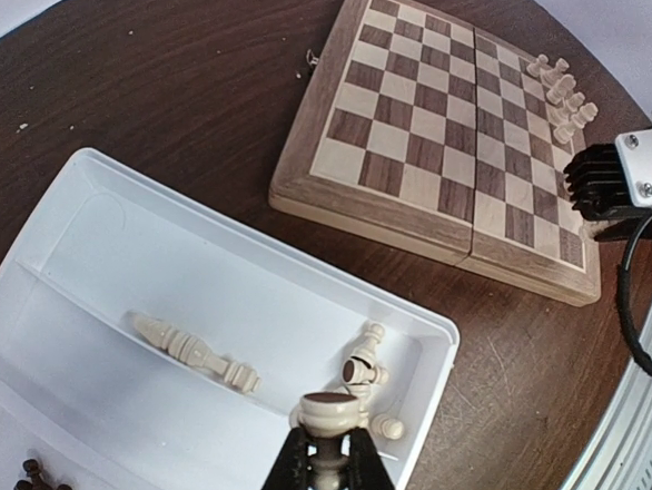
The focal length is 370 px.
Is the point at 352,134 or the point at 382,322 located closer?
the point at 382,322

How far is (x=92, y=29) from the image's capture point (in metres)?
0.29

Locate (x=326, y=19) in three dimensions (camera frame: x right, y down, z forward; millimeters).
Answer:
(1, -237, 346)

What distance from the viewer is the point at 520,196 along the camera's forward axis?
0.28m

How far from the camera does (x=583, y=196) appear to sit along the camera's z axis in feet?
0.50

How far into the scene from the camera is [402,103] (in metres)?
0.28

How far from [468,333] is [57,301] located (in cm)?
28.7

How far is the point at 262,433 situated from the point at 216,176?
176 millimetres

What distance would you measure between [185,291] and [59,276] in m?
0.09

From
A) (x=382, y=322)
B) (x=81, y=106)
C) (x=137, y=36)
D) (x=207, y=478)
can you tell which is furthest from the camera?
(x=137, y=36)

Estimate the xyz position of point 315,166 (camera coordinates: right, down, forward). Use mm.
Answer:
(-7, -53, 248)

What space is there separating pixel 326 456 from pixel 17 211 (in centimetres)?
28.3

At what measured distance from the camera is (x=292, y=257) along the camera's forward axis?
0.21 meters

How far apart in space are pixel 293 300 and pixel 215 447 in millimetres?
104

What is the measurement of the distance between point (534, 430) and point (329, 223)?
0.23 metres

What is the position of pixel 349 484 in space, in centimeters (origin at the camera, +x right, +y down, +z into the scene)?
(0.6, 5.8, 7.8)

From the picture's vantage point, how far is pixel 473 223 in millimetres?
256

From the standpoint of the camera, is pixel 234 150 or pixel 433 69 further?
pixel 433 69

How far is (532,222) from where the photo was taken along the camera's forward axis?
27.0 centimetres

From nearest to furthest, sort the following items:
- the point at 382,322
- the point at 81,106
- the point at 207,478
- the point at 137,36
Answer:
the point at 207,478, the point at 382,322, the point at 81,106, the point at 137,36

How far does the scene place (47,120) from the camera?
0.25 meters

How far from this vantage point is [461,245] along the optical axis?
248 mm
